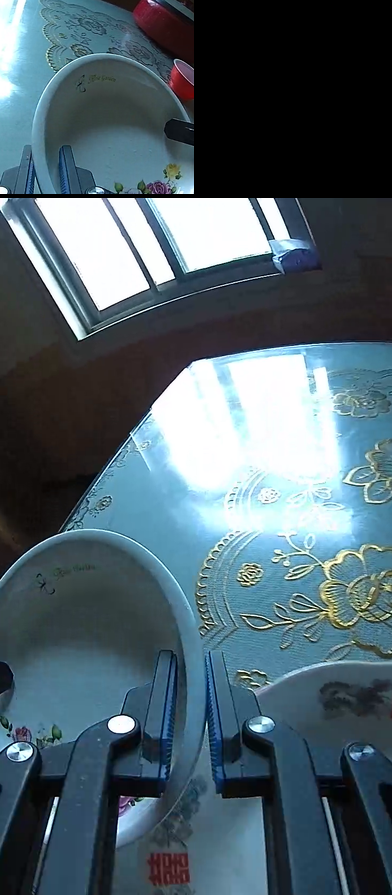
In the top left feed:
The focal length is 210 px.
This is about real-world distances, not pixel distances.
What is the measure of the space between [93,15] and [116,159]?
22.13 inches

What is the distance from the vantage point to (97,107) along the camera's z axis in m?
0.162

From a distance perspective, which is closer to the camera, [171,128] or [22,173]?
[22,173]

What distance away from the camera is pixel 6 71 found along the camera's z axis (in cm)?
28.0

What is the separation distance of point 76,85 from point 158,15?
61.9 cm

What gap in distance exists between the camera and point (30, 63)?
319 mm

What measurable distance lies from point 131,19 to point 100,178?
77.9 centimetres

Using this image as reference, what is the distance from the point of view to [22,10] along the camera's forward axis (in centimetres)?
44.2

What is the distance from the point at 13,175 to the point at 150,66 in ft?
1.649

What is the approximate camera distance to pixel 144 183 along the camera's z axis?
0.149 metres

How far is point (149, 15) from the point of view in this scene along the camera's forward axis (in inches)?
26.91

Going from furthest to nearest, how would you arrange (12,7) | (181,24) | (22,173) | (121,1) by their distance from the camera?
(121,1) → (181,24) → (12,7) → (22,173)

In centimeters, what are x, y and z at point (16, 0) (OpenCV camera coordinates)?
(-19.8, -25.2, 47.0)

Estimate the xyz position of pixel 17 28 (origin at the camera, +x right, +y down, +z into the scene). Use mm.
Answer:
(-152, -137, 376)

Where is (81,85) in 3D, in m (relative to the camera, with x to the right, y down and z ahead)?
(-0.011, -0.008, 0.152)

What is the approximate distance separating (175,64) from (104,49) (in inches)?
7.36

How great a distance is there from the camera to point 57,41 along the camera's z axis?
40.4 centimetres

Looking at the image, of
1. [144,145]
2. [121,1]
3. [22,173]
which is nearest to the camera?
[22,173]

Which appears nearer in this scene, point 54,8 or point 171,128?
point 171,128

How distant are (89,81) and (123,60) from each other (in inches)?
1.41

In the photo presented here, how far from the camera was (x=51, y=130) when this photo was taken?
0.124 meters

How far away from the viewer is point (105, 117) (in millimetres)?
162
